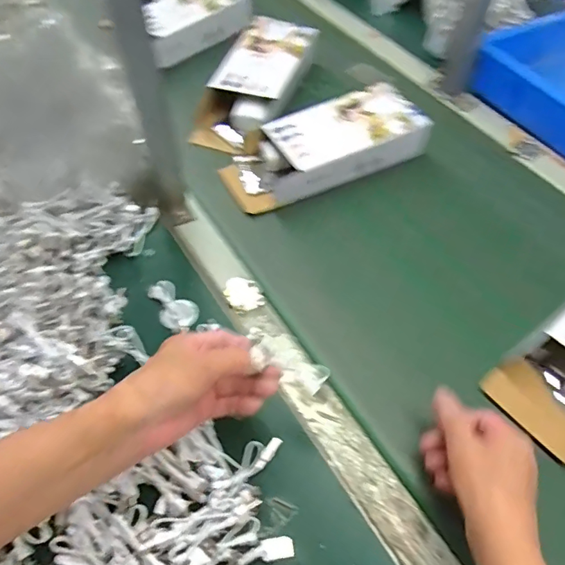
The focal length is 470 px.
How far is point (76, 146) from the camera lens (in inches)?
20.33

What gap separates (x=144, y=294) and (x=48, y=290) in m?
0.099

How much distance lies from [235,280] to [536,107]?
0.472m

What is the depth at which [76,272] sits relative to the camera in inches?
18.34

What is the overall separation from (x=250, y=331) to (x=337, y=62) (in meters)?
0.493

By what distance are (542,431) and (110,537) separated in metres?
0.371

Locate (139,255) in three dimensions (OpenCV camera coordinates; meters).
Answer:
(-0.161, -0.031, 0.528)

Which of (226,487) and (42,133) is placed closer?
(226,487)

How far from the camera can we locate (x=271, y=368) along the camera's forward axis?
1.213 ft

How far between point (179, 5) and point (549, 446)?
2.583ft

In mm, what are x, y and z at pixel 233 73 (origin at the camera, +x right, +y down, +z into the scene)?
(-69, -296, 666)

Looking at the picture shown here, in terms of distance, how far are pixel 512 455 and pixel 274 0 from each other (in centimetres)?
75.3

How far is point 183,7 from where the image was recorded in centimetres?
75.4

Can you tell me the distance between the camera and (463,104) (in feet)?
2.249

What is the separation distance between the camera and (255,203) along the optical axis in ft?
1.894

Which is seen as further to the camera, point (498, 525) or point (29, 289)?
point (29, 289)

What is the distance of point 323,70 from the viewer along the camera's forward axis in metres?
0.744

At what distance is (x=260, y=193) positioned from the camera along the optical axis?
1.910 feet

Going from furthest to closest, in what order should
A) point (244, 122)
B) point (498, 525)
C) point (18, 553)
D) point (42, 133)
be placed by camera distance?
point (244, 122) > point (42, 133) > point (18, 553) > point (498, 525)

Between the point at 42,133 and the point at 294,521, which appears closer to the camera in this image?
the point at 294,521

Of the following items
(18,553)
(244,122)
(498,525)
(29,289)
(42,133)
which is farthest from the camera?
(244,122)

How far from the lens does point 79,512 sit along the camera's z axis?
0.362m

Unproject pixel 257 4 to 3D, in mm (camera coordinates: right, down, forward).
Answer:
(-41, -464, 788)
